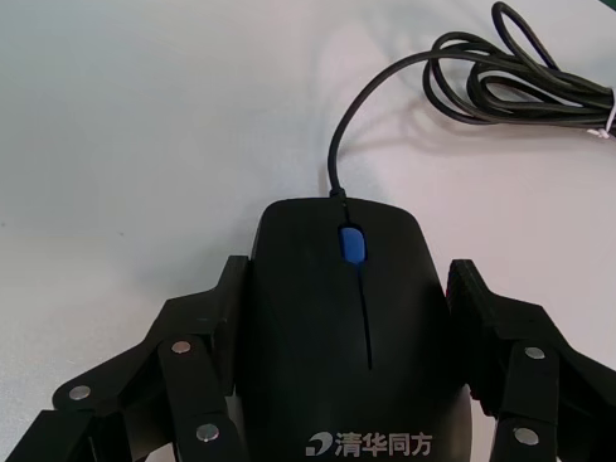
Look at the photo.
1. I'm checking: the black mouse located at (352,358) further than 8 cm from the camera? Answer yes or no.
Yes.
2. I'm checking: pixel (519,369) further than 21 cm from the camera? Answer yes or no.
No.
3. I'm checking: pixel (365,305) further than 10 cm from the camera? Answer yes or no.
Yes.
4. I'm checking: pixel (593,73) further than 20 cm from the camera? Answer yes or no.
Yes.
5. I'm checking: pixel (457,315) further than 20 cm from the camera? Answer yes or no.
No.
6. I'm checking: pixel (1,122) further than 30 cm from the camera? Answer yes or no.
No.
7. Which is closer to where the photo was taken from, pixel (250,287) or pixel (194,291)?
Pixel (250,287).
